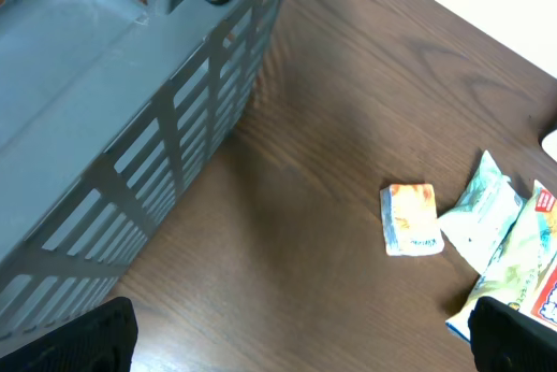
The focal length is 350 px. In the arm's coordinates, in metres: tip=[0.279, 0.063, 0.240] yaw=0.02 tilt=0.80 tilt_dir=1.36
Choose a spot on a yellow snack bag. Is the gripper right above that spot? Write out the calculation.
Yellow snack bag: pixel (553, 269)
Going straight down, the gripper lands at: (234, 311)
Error right in the image ≈ 0.316 m
Error up in the image ≈ 0.043 m
Image right, in the arm's axes = (cos(yaw), sin(yaw)) = (cos(0.02), sin(0.02)) = (1.000, 0.020)
Image up, in the arm's axes = (-sin(yaw), cos(yaw)) = (-0.020, 1.000)
Move = error right × image right + error up × image up = 0.316 × (1.000, 0.020) + 0.043 × (-0.020, 1.000) = (0.315, 0.049) m
Target = tip + move = (0.279, 0.063) + (0.315, 0.049) = (0.594, 0.112) m
Distance to move = √(0.315² + 0.049²) = 0.319 m
Lined up (within 0.02 m)? 0.319 ≥ 0.02, so no
